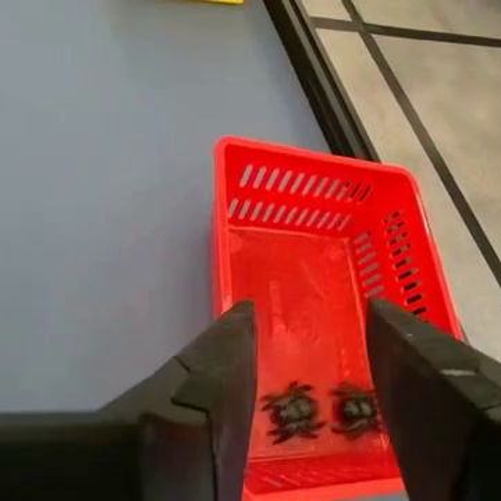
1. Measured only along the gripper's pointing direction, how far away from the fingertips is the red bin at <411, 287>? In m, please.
Approximately 0.120 m.
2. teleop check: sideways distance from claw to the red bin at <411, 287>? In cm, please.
Right 6.5 cm.
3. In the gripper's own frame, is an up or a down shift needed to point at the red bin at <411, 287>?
Down.
